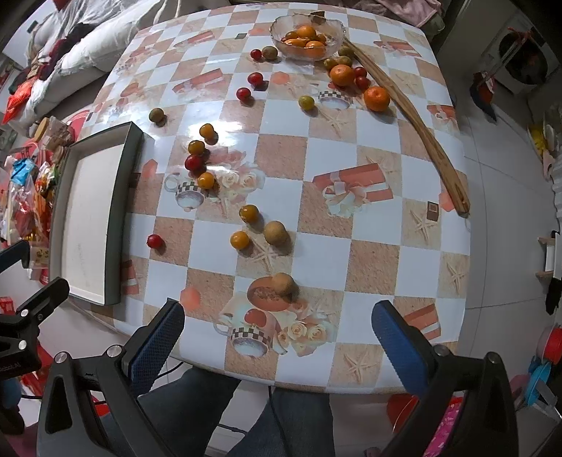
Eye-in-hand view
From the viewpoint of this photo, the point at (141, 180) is 29.3 centimetres away.
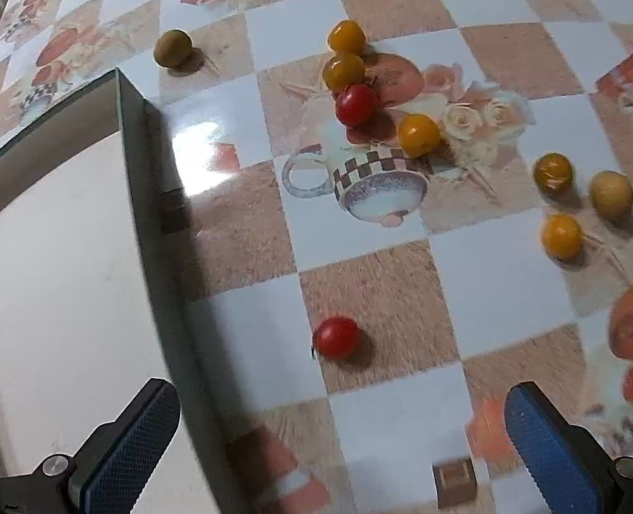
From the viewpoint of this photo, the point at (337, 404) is 17.8 centimetres away.
